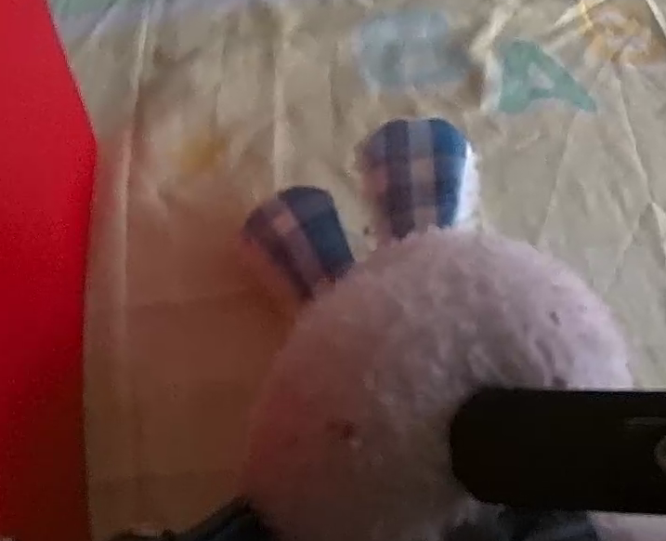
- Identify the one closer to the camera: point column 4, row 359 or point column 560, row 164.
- point column 4, row 359
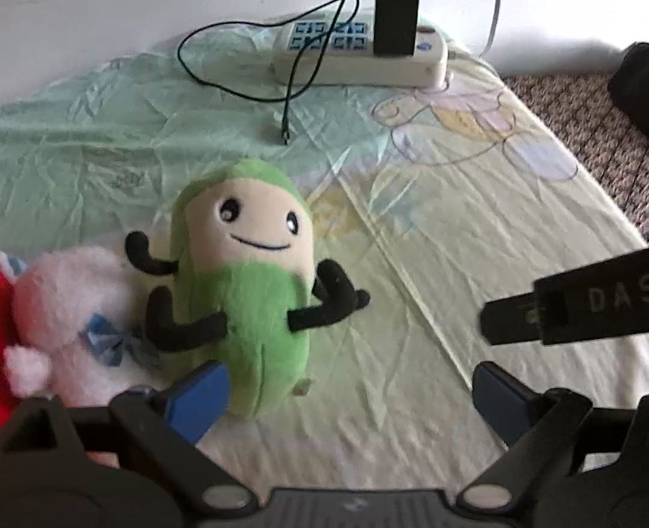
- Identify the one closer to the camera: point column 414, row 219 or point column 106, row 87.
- point column 414, row 219
